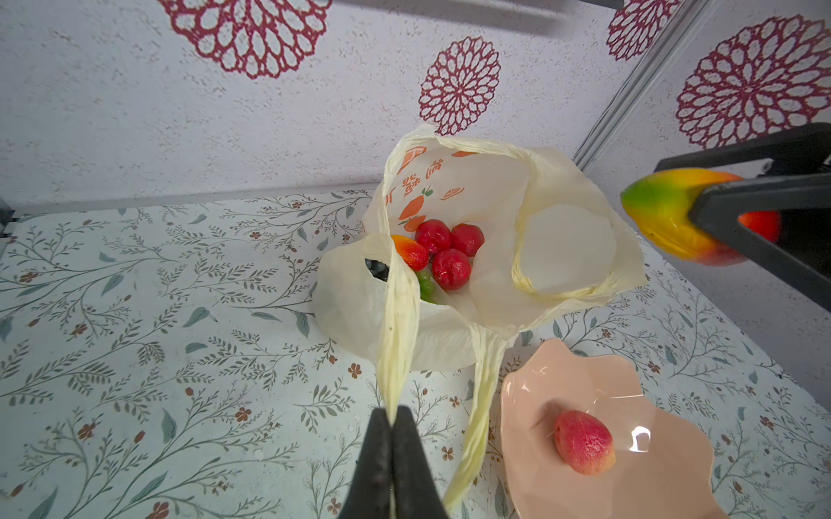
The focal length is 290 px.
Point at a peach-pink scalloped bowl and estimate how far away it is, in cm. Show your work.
Location: (656, 483)
Edge pixels: (500, 429), (698, 429)
Apparent size = 698 − 500 = 198 px
Real size ≈ 22.5 cm
Distance = focal length × real size ÷ apparent size = 290 × 22.5 ÷ 198 = 33.0 cm
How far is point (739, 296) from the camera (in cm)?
57.3
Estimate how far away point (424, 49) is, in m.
0.469
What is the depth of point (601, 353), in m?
0.441
